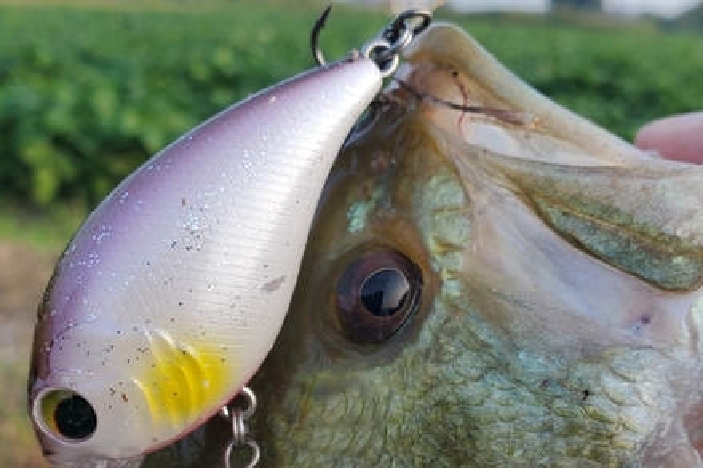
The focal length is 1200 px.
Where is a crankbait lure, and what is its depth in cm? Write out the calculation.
Position in the image: (187, 278)
Edges: (67, 465), (413, 10)
Size in pixels = √((413 − 67)² + (465 − 10)²) = 572 px
Physical size ≈ 6.5 cm
Depth = focal length × physical size ÷ size in pixels = 1200 × 6.5 ÷ 572 = 13.6 cm
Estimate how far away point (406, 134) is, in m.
0.142
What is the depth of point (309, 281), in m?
0.145
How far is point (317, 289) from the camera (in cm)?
14.4
